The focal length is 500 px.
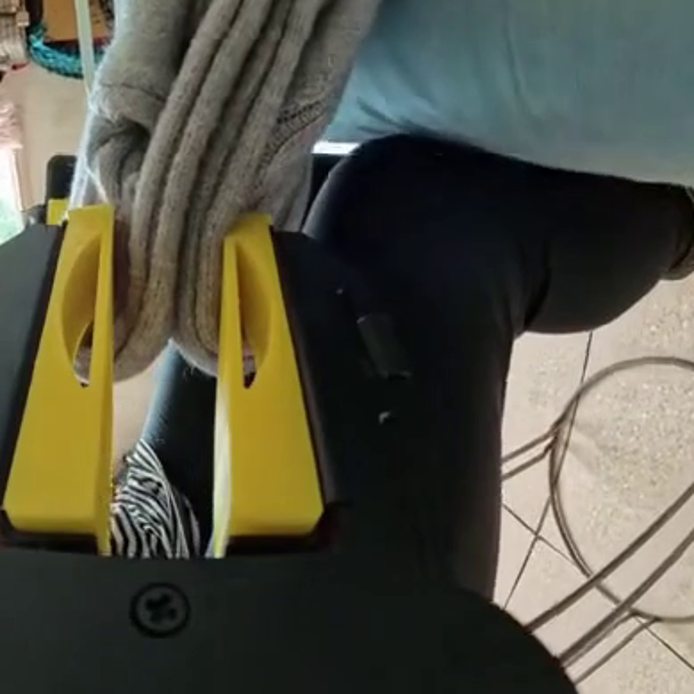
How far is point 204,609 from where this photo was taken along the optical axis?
0.169ft

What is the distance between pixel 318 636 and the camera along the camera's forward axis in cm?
5.4

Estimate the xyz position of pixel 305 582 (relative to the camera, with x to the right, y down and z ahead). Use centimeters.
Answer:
(-0.3, 2.7, 5.7)

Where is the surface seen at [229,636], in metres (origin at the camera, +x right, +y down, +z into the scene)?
(-0.010, 0.032, 0.051)

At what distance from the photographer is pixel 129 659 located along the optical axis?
0.149 feet

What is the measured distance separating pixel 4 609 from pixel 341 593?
0.123ft

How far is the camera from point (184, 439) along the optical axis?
561mm

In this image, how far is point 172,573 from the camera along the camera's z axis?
0.173 feet

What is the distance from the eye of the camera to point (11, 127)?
2680mm

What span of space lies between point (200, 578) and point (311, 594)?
13 mm

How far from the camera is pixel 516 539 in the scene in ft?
3.899

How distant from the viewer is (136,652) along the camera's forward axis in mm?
46

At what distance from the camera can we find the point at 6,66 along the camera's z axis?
2.266m

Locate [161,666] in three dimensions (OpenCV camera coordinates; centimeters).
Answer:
(-1.6, 3.5, 4.6)
